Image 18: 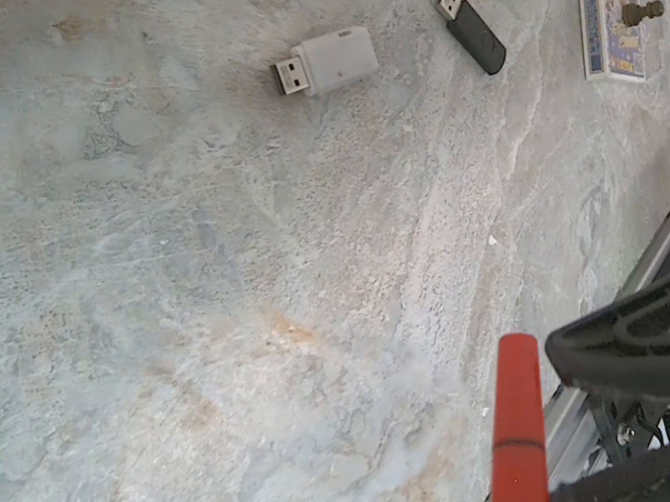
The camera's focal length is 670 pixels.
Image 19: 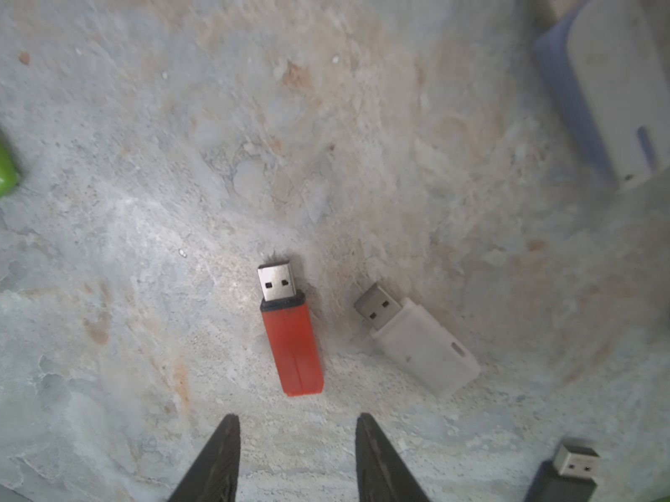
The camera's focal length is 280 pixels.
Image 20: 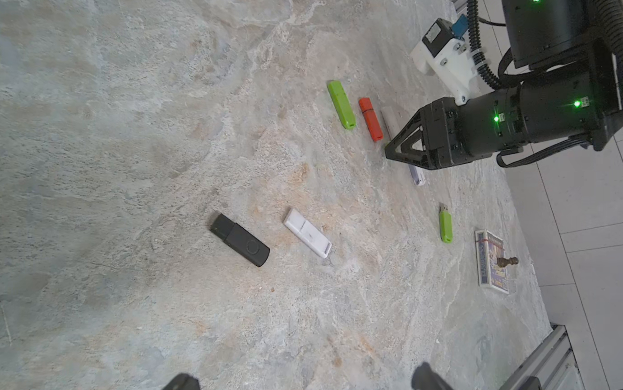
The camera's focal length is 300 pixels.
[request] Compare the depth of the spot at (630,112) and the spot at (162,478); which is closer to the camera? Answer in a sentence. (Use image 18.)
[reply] Out of the spot at (630,112) and the spot at (162,478), closest to the camera is the spot at (162,478).
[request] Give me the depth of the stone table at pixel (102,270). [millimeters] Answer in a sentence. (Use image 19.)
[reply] Seen from the camera, the stone table at pixel (102,270) lies at a depth of 103 millimeters.
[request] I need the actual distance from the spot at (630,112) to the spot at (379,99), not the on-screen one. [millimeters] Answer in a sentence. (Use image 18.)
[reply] A straight line from the spot at (630,112) to the spot at (379,99) would be 245 millimeters long.
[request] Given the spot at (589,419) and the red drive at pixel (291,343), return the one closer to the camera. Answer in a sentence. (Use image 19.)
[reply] Comparing the spot at (589,419) and the red drive at pixel (291,343), the smaller distance from the camera belongs to the red drive at pixel (291,343).
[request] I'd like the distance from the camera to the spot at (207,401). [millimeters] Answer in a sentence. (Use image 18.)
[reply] Along the camera's viewing axis, the spot at (207,401) is 250 millimeters out.
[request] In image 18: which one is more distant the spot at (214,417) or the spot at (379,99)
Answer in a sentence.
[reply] Comparing the spot at (379,99) and the spot at (214,417), the more distant object is the spot at (379,99).
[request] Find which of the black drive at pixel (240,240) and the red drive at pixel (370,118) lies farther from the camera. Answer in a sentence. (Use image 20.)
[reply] Between the black drive at pixel (240,240) and the red drive at pixel (370,118), the one lying at greater depth is the red drive.
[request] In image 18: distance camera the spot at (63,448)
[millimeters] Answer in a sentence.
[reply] The spot at (63,448) appears at a camera distance of 224 millimeters.
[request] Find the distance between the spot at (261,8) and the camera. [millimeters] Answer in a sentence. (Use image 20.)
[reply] In camera coordinates, the spot at (261,8) has a depth of 336 millimeters.
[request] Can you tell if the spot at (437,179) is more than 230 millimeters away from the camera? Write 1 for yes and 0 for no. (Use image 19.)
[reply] 0
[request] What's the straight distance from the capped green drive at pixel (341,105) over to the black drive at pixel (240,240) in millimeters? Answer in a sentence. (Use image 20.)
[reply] The distance of the capped green drive at pixel (341,105) from the black drive at pixel (240,240) is about 204 millimeters.
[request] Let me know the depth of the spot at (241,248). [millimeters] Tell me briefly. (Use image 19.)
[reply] The depth at the spot at (241,248) is 104 millimeters.
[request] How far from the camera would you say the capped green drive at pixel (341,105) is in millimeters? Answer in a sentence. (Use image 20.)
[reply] The camera sees the capped green drive at pixel (341,105) at a depth of 366 millimeters.
